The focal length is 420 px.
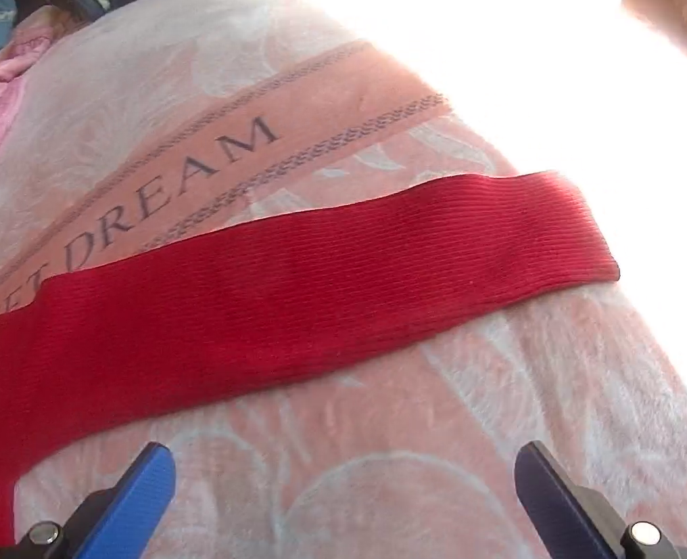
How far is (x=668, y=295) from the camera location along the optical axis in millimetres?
173

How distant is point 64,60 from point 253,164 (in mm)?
710

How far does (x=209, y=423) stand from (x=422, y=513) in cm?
10.8

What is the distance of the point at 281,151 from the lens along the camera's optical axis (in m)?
0.27

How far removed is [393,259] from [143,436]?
15.9 centimetres

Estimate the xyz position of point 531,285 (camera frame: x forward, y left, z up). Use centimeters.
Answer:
(18.8, -9.2, -0.1)

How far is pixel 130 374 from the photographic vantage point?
20.4 cm

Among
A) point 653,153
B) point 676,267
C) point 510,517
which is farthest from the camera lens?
point 653,153

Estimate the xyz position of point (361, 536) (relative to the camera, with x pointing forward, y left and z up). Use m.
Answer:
(0.146, -0.007, -0.104)

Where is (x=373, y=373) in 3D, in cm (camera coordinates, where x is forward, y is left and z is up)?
(18.2, -1.4, -4.2)

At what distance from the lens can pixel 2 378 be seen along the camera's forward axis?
0.718ft

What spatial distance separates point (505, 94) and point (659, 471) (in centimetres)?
26.2

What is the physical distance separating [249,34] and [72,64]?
1.458 ft

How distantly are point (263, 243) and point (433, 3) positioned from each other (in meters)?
0.35

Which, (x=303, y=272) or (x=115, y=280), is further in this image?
(x=115, y=280)

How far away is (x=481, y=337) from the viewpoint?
0.18 m

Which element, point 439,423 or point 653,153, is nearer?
point 439,423

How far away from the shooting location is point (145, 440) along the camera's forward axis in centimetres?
18.5

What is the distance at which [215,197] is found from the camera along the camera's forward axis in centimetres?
26.2

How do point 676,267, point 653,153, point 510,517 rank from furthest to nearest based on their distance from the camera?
point 653,153 → point 676,267 → point 510,517

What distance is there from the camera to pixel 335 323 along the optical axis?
0.20 metres

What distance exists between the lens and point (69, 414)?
0.20 m

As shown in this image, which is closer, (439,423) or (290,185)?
(439,423)
